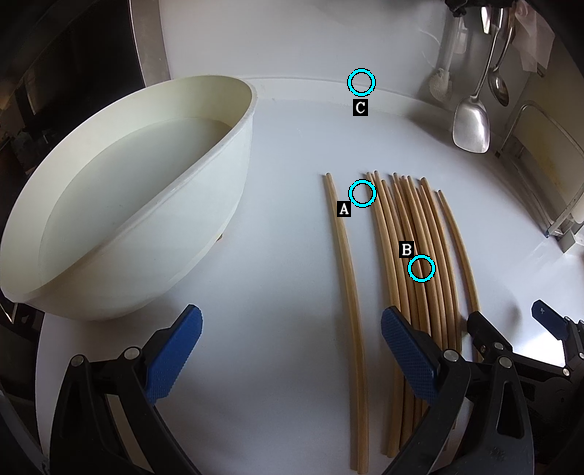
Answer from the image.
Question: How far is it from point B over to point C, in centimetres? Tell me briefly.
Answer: Estimated: 32.4 cm.

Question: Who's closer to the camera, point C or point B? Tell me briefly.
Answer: Closer: point B

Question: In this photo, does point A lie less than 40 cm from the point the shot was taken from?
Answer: Yes.

